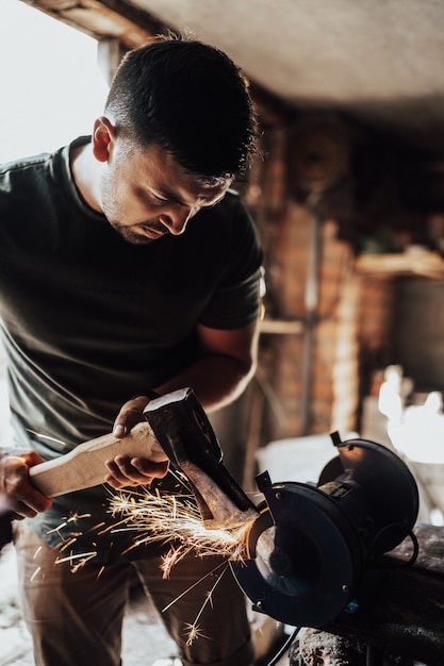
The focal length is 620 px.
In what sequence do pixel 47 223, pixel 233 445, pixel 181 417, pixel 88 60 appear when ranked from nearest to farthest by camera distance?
pixel 181 417 → pixel 47 223 → pixel 88 60 → pixel 233 445

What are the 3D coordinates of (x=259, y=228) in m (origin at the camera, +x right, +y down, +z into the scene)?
(0.26, -0.72, 4.26)

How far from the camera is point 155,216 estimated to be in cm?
123

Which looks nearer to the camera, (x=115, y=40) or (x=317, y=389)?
(x=115, y=40)

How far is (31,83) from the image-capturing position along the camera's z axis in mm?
2217

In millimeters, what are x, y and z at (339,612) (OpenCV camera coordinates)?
(192, 457, 1012)

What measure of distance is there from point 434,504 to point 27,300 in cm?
272

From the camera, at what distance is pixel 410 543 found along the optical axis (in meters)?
1.43

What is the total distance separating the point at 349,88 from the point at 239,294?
8.84 feet

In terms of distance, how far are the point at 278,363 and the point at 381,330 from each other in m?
1.32

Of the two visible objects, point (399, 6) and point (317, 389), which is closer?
point (399, 6)

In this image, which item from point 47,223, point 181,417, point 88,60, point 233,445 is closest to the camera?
point 181,417

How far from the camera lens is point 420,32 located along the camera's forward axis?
291 cm

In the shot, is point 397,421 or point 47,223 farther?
point 397,421

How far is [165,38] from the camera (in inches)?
50.4

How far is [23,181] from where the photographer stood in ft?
4.38

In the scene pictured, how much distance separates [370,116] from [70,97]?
258 cm

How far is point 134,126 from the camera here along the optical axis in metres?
1.15

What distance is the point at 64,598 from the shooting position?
4.65 feet

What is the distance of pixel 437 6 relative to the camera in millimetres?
2631

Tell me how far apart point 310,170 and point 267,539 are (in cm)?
356

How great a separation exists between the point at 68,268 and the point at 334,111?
3.36 metres

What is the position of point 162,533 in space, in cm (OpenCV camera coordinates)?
(-14, 49, 150)
